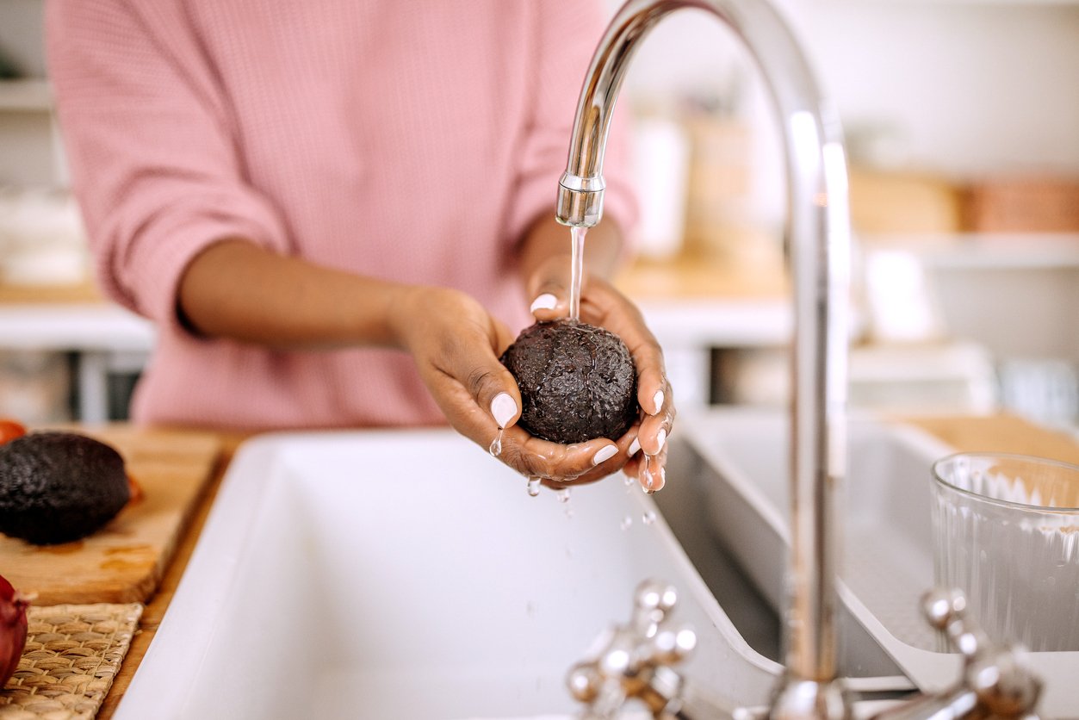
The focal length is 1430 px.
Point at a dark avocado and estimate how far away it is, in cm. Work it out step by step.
Location: (573, 381)
Endpoints: (515, 340), (631, 425)
Size in the image = √((631 - 515)² + (425 - 340)²) = 144 px
Actual size ≈ 7.2 cm
Distance from the camera = focal length · actual size / size in the image = 1430 · 7.2 / 144 = 71.5 cm
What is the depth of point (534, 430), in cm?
71.9
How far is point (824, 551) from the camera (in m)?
0.514
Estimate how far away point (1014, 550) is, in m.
0.715
